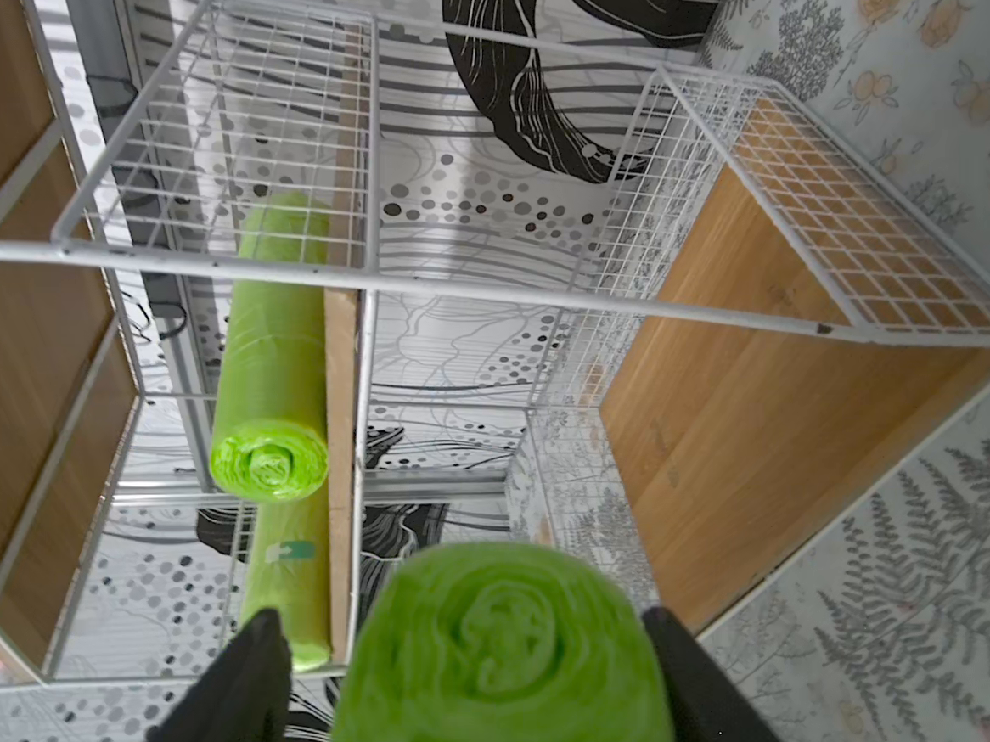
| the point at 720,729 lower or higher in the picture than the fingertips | lower |
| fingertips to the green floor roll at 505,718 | 0.026 m |
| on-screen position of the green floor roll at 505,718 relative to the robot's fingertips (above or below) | below |
